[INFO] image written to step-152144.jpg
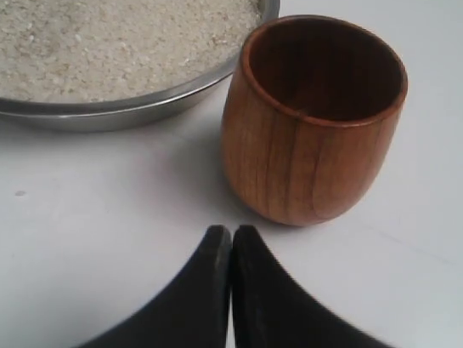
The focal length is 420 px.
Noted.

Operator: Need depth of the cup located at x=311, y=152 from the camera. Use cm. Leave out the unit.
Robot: 16
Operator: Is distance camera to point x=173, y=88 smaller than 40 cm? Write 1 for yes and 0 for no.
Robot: 1
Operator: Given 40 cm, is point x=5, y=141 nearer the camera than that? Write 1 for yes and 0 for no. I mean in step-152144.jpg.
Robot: 1
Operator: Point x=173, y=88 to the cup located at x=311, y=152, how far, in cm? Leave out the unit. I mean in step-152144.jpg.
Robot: 8
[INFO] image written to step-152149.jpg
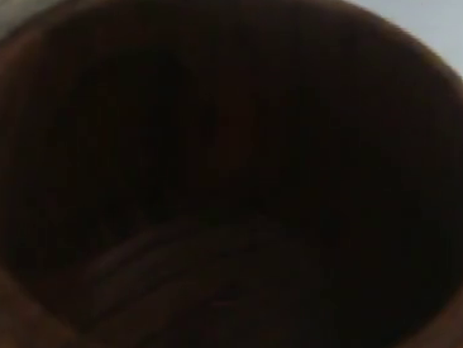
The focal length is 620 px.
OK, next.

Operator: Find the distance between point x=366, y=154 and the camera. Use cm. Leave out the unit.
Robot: 11
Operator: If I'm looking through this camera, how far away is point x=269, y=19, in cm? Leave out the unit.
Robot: 10
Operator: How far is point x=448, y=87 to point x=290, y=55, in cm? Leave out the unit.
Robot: 3
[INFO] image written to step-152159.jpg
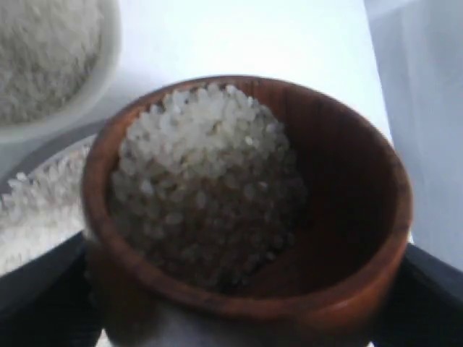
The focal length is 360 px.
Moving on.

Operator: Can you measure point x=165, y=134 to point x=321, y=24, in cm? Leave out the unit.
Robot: 33
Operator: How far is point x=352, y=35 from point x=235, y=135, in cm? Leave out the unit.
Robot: 36
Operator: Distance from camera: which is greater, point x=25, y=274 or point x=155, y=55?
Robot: point x=155, y=55
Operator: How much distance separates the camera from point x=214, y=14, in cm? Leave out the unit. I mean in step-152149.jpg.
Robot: 10
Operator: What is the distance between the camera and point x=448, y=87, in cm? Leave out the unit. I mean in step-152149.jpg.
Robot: 9
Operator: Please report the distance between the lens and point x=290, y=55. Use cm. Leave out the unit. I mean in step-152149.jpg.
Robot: 11
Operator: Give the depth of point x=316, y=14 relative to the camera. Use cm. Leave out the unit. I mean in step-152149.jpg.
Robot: 10
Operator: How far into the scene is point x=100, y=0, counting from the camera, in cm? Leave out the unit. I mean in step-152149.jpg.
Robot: 9
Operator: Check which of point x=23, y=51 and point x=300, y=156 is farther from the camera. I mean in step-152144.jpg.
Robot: point x=23, y=51
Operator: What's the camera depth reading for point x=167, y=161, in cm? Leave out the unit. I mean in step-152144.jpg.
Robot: 22
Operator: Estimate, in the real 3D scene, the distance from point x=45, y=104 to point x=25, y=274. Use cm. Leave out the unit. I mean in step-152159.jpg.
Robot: 12
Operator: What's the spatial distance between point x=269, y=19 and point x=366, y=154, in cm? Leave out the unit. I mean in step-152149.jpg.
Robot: 3
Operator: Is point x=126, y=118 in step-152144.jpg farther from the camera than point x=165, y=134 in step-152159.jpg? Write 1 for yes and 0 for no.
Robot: 1
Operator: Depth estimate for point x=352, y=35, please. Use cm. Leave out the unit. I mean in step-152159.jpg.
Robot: 41
